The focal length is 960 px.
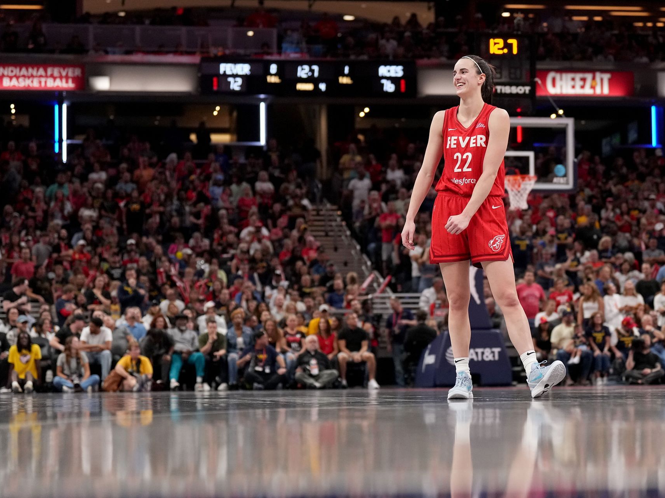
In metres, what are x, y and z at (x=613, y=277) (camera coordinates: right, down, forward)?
(4.76, 0.49, 16.30)

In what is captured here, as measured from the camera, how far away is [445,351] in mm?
11816

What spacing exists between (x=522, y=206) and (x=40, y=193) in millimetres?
10688

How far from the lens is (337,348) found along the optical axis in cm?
1410

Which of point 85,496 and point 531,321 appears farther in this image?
point 531,321

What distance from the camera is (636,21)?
29093 mm

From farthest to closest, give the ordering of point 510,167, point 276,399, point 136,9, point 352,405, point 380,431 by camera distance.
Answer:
point 136,9
point 510,167
point 276,399
point 352,405
point 380,431

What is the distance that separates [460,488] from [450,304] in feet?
12.2

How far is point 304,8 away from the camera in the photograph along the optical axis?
94.8 ft

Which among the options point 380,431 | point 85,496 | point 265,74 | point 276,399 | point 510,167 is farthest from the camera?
point 265,74

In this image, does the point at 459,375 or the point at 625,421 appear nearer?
the point at 625,421

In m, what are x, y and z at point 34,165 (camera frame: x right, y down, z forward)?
(-6.79, -1.90, 21.96)

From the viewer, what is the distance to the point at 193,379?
14.0 m

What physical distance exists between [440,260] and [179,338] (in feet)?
29.7

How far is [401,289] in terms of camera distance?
1807 centimetres

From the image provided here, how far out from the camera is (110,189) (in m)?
20.7

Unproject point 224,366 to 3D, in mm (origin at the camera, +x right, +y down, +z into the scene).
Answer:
(-1558, 1702, 13951)

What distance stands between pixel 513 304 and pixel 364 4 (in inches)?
986

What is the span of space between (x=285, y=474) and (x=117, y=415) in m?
2.18

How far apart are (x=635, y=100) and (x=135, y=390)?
17337mm

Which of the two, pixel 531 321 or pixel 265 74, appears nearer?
pixel 531 321

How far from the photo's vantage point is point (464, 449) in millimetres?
2760

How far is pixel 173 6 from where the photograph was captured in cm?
2784
